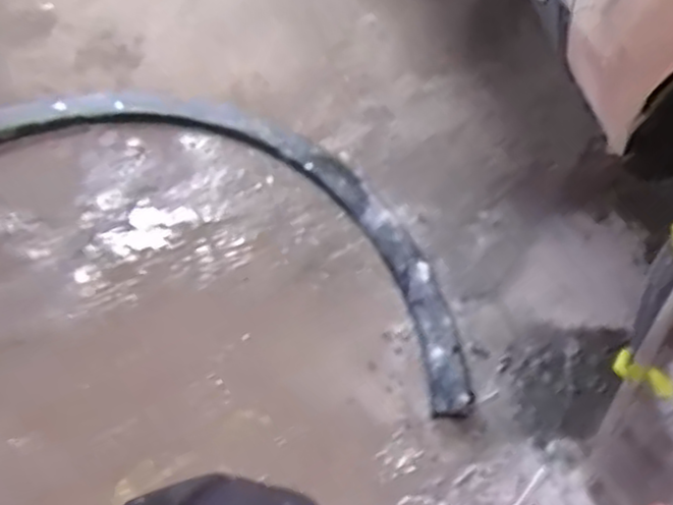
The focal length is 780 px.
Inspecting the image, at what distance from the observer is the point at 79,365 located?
3.010 ft

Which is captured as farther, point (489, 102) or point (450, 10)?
point (450, 10)

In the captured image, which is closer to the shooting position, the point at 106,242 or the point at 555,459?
the point at 555,459

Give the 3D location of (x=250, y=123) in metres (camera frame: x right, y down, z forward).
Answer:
(-0.115, -0.174, 1.054)

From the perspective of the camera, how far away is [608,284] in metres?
0.953

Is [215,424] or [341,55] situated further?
[341,55]

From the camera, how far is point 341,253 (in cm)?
98.7

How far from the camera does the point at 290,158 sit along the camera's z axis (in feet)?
3.415

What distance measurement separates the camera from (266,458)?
2.824 feet

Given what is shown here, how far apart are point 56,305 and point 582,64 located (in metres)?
0.662

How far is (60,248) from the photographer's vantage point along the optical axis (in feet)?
3.199

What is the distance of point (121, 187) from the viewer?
1.022 m

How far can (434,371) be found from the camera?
89.7 centimetres

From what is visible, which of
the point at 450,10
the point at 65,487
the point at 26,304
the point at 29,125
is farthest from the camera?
the point at 450,10

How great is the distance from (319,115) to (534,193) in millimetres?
311

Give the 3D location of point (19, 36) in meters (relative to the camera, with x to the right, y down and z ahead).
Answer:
(-0.482, -0.330, 1.187)

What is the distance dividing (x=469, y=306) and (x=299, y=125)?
334 mm

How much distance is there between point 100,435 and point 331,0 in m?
0.745

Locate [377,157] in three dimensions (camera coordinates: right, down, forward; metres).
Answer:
(0.055, -0.128, 1.054)

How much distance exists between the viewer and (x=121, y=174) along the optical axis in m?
1.032

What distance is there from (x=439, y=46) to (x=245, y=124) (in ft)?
1.033

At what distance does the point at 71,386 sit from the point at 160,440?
128 millimetres

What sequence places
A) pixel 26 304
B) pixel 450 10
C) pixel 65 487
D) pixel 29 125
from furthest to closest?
pixel 450 10 → pixel 29 125 → pixel 26 304 → pixel 65 487
